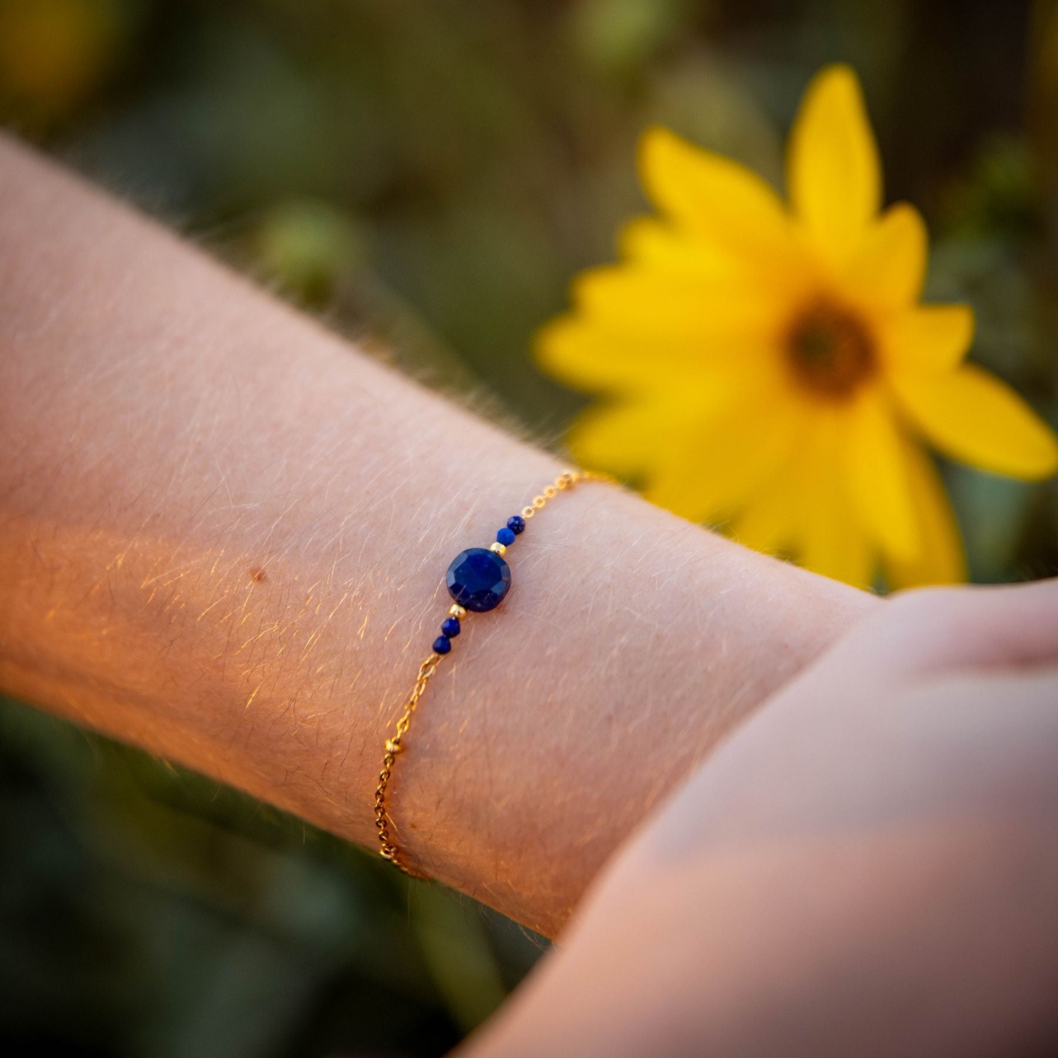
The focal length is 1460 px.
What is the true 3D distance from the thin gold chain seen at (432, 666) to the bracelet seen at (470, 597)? approx 0.4 inches
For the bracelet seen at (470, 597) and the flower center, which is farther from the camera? It would be the flower center.
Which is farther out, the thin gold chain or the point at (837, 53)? The point at (837, 53), it's more distant.
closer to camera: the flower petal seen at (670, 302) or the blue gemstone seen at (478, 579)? Going with the blue gemstone.
